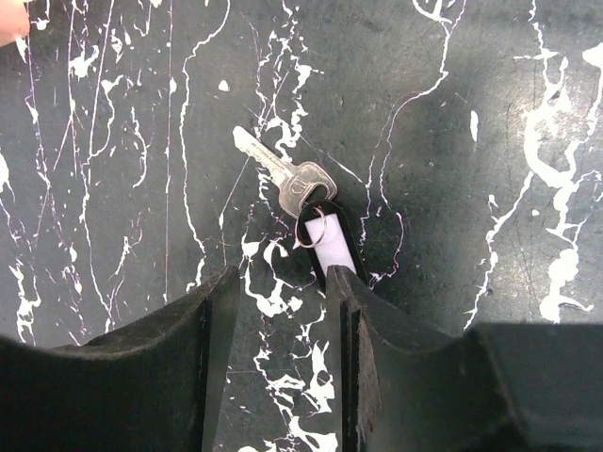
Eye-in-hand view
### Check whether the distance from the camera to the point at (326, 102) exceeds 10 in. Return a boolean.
false

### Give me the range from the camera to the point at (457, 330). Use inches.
~6.0 in

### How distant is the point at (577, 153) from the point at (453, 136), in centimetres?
~3.9 cm

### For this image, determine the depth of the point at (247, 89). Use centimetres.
~15.6 cm

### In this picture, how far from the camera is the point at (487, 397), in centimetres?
~3.6 cm

